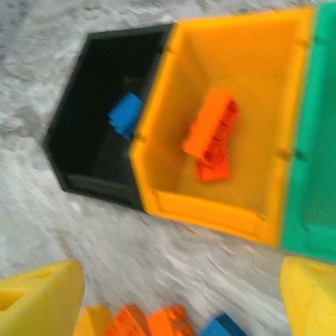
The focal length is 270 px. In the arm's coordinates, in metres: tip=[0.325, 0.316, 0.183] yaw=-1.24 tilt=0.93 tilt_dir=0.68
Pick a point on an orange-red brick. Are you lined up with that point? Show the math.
Orange-red brick: pixel (211, 133)
Going straight down, the gripper lands at: (262, 280)
Error right in the picture ≈ -0.019 m
Error up in the picture ≈ 0.118 m
Picture right, in the arm's axes = (cos(yaw), sin(yaw)) = (cos(-1.24), sin(-1.24)) = (0.325, -0.946)
Picture up, in the arm's axes = (-sin(yaw), cos(yaw)) = (0.946, 0.325)
Move = error right · picture right + error up · picture up = -0.019 · (0.325, -0.946) + 0.118 · (0.946, 0.325) = (0.105, 0.056) m
New position = tip + move = (0.325, 0.316) + (0.105, 0.056) = (0.430, 0.372) m
Length of the move = √(0.105² + 0.056²) = 0.119 m
Lined up (within 0.02 m)? 0.119 ≥ 0.02, so no
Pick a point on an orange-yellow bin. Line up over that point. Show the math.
Orange-yellow bin: pixel (233, 210)
Going straight down, the gripper lands at: (262, 280)
Error right in the picture ≈ -0.007 m
Error up in the picture ≈ 0.050 m
Picture right, in the arm's axes = (cos(yaw), sin(yaw)) = (cos(-1.24), sin(-1.24)) = (0.325, -0.946)
Picture up, in the arm's axes = (-sin(yaw), cos(yaw)) = (0.946, 0.325)
Move = error right · picture right + error up · picture up = -0.007 · (0.325, -0.946) + 0.050 · (0.946, 0.325) = (0.045, 0.023) m
New position = tip + move = (0.325, 0.316) + (0.045, 0.023) = (0.370, 0.339) m
Length of the move = √(0.045² + 0.023²) = 0.051 m
Lined up before the move (within 0.02 m)? 0.051 ≥ 0.02, so no
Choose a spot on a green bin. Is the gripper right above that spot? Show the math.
Green bin: pixel (324, 175)
Going straight down, the gripper lands at: (262, 280)
Error right in the picture ≈ 0.064 m
Error up in the picture ≈ 0.082 m
Picture right, in the arm's axes = (cos(yaw), sin(yaw)) = (cos(-1.24), sin(-1.24)) = (0.325, -0.946)
Picture up, in the arm's axes = (-sin(yaw), cos(yaw)) = (0.946, 0.325)
Move = error right · picture right + error up · picture up = 0.064 · (0.325, -0.946) + 0.082 · (0.946, 0.325) = (0.098, -0.034) m
New position = tip + move = (0.325, 0.316) + (0.098, -0.034) = (0.423, 0.282) m
Length of the move = √(0.098² + (-0.034)²) = 0.104 m
Lined up (within 0.02 m)? 0.104 ≥ 0.02, so no
